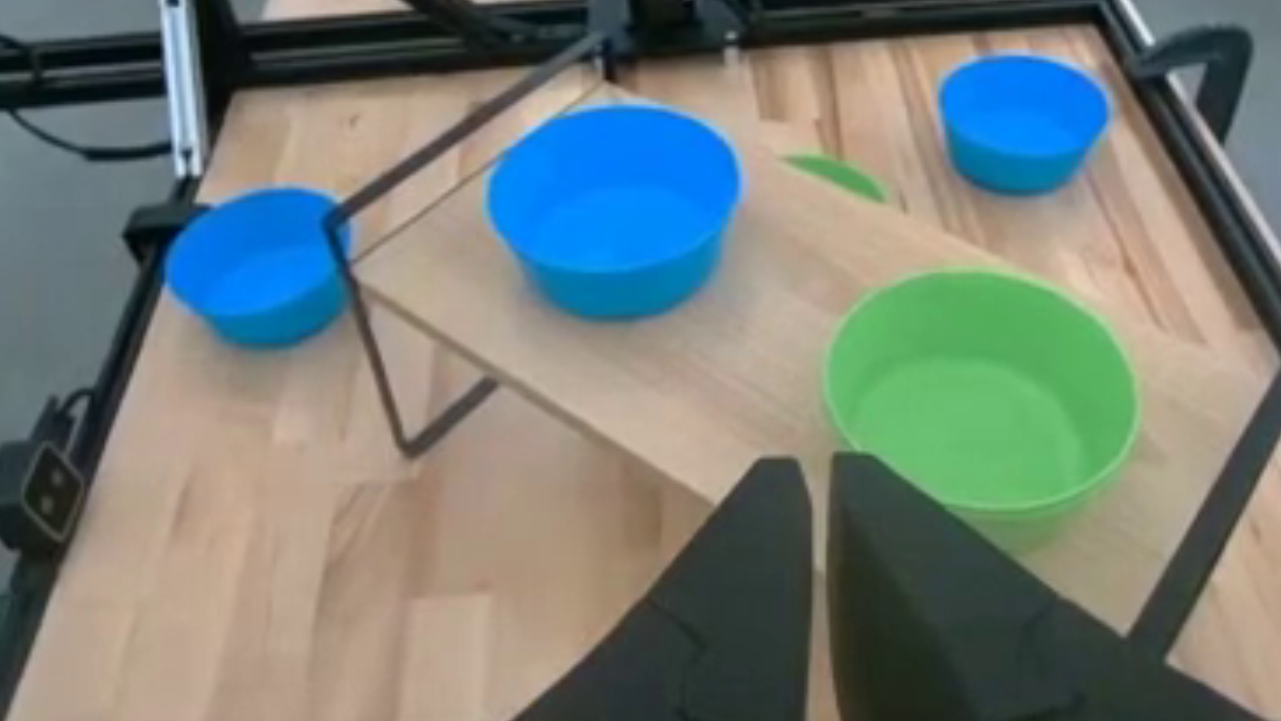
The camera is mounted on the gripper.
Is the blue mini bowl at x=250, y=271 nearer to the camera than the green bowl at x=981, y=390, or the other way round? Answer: the green bowl
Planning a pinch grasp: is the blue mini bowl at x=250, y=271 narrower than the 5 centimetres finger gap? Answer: no
